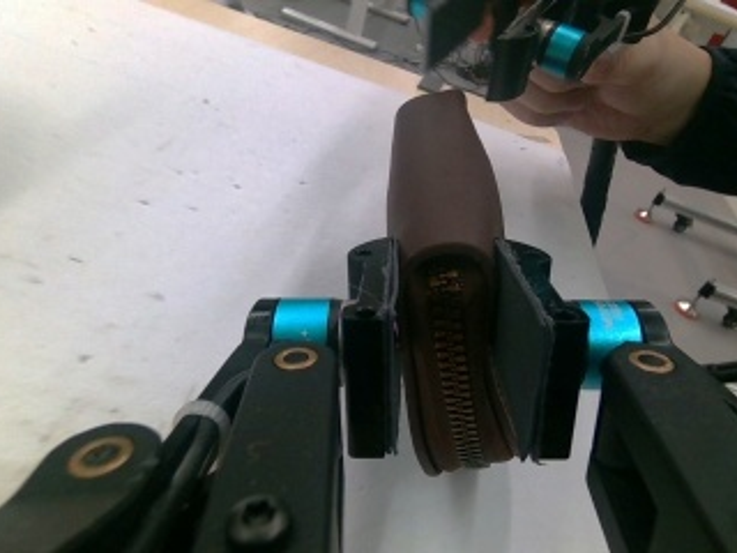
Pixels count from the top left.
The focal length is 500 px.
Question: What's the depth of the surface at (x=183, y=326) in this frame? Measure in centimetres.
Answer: 17.3 cm

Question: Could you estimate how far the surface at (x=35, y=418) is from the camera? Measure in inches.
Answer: 5.5 in

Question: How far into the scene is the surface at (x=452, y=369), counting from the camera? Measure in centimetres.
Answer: 10.0 cm

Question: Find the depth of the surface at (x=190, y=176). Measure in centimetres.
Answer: 23.7 cm

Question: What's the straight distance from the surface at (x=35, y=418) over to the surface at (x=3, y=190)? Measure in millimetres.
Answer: 107 mm

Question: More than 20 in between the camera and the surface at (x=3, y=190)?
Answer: No

